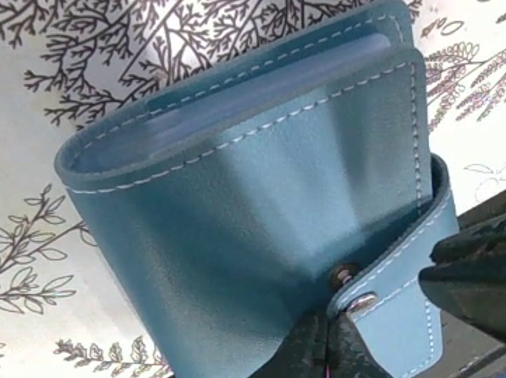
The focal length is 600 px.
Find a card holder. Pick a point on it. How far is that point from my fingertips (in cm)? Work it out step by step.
Where the fingertips would meet: at (325, 323), depth: about 14.9 cm
Card holder: at (258, 184), depth: about 11.6 cm
Forward = object depth - fingertip depth = 11.6 - 14.9 = -3.3 cm
Right of the fingertips: about -1.2 cm
Down from the fingertips: about -3.1 cm
Straight-line distance = sqrt(forward^2 + right^2 + down^2) = sqrt((-3.3)^2 + (-1.2)^2 + (-3.1)^2) = 4.7 cm
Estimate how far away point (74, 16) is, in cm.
10.3
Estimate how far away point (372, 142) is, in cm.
12.5
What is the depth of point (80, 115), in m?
0.113
